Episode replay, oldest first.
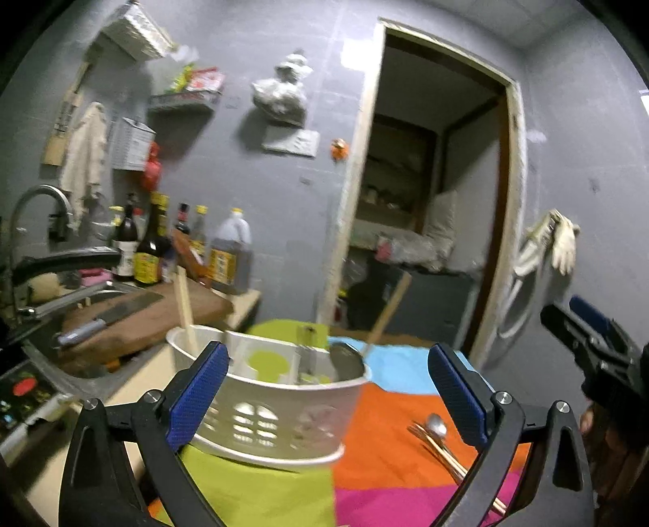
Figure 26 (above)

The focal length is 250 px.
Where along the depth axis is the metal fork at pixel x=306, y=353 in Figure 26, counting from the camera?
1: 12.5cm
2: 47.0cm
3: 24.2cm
3
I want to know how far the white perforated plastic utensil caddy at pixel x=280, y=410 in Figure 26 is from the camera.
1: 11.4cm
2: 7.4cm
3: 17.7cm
3
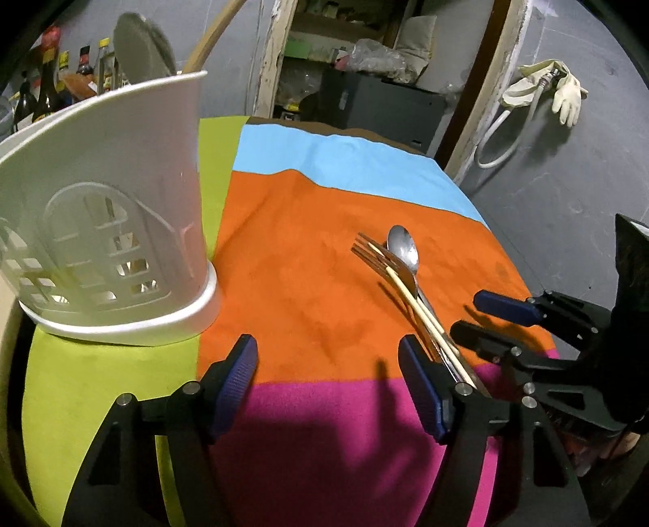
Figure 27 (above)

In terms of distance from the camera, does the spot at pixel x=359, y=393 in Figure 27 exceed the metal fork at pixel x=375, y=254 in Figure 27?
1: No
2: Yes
1
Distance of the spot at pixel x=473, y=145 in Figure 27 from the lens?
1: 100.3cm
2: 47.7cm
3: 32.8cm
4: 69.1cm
4
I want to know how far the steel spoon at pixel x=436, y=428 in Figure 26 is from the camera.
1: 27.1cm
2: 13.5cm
1
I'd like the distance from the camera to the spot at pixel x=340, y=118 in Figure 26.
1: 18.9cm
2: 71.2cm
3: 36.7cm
2
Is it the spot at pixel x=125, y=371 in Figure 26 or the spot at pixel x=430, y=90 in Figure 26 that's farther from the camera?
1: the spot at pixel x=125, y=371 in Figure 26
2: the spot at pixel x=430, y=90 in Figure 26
2
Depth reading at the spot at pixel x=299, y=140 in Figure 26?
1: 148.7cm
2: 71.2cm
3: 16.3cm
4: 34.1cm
2
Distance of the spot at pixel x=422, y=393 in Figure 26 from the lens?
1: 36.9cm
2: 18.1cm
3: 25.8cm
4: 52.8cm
1
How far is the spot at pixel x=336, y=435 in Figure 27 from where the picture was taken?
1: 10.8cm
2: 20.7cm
1
